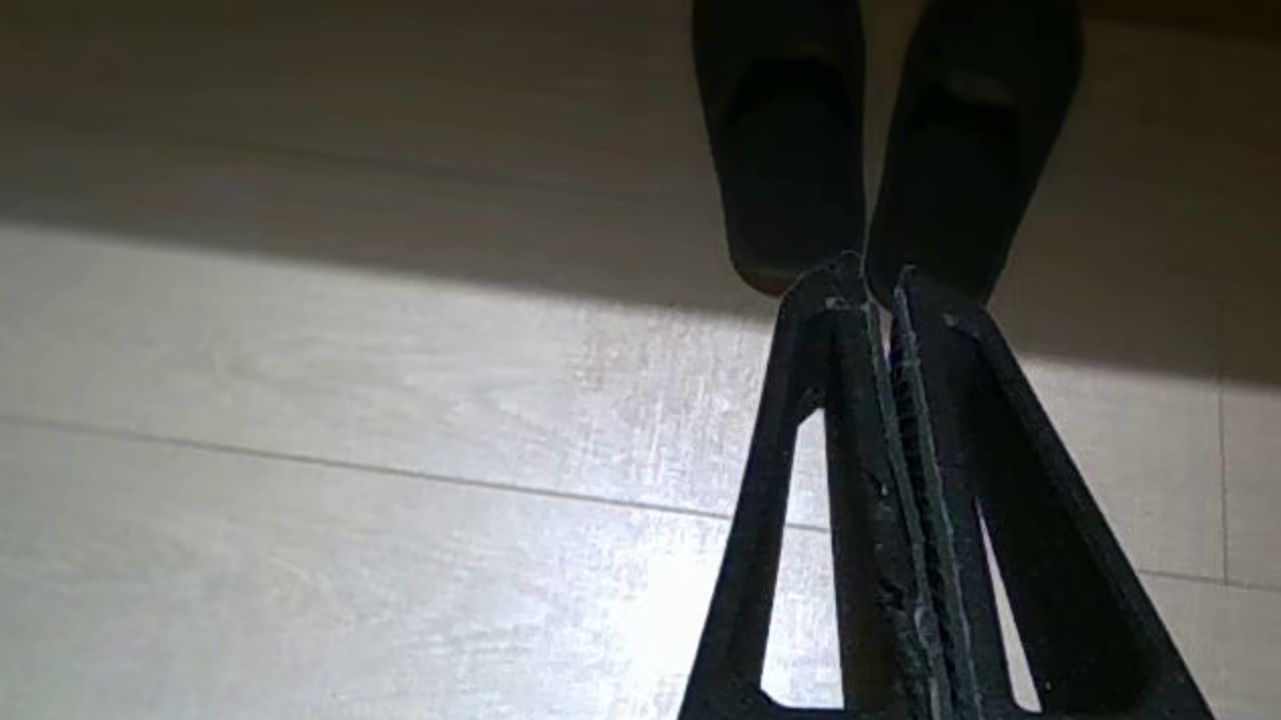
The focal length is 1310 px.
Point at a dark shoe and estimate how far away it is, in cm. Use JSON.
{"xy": [782, 39], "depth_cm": 79.0}
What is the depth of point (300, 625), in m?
0.672
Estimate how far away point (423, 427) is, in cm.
72.3
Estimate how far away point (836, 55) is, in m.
0.800
